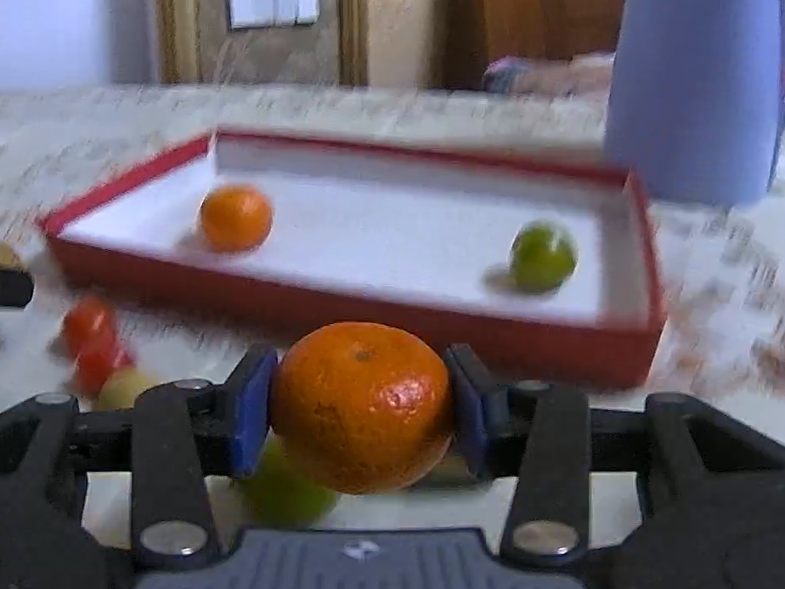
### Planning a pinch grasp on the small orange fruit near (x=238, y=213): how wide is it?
4 centimetres

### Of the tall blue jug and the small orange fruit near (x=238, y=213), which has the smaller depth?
the small orange fruit

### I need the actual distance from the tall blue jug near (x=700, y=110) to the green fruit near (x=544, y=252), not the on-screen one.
21 centimetres

